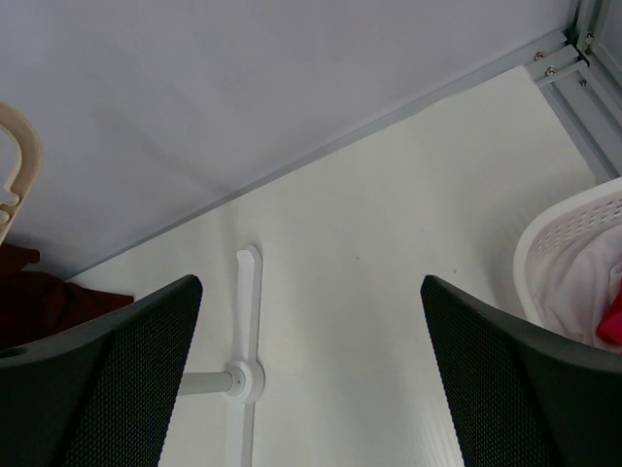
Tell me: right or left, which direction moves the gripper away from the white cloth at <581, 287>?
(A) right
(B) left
B
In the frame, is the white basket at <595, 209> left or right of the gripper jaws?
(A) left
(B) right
B
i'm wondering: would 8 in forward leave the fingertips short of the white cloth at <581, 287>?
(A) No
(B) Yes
A
